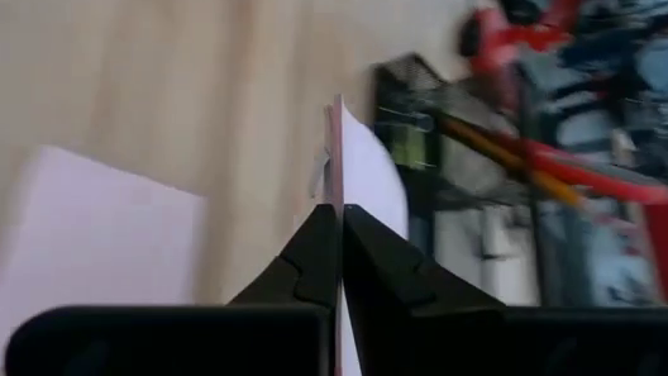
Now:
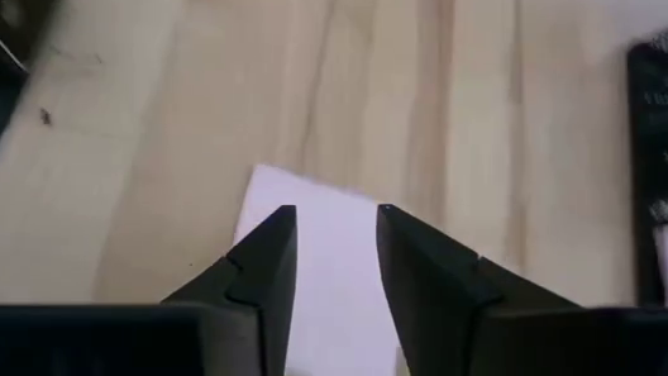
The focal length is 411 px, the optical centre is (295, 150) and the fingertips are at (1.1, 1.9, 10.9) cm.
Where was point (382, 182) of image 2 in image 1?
[173, 168]
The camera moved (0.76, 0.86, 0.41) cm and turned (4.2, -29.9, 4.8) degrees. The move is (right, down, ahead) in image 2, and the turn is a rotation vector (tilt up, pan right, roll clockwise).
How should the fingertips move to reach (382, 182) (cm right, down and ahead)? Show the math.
Match in image 1: (173, 168)
Lens distortion: small
Without the rotation = (173, 168) rotated by (-4.2, 29.9, -4.8) degrees = (396, 200)
Shift in y = 200 - 182 = 18 px
Pixels from centre = 200 - 150 = 50 px
Depth = (focal length * move down - pixels from centre * move ahead) / shift = (411 * 0.86 - 50 * 0.41) / 18 = (353.46 - 20.5) / 18 = 332.96 / 18 = 18.5 cm
Right of the camera = (x - centre x) * depth / focal length = (382 - 295) * 18.5 / 411 = 3.9 cm
Down from the camera = (y - centre y) * depth / focal length = (182 - 150) * 18.5 / 411 = 1.4 cm
From the fingertips = (right, down, depth) - fingertips = (3.9, 1.4, 18.5) - (1.1, 1.9, 10.9) = (2.8, -0.5, 7.6) cm
Is that point where the fingertips would close? no
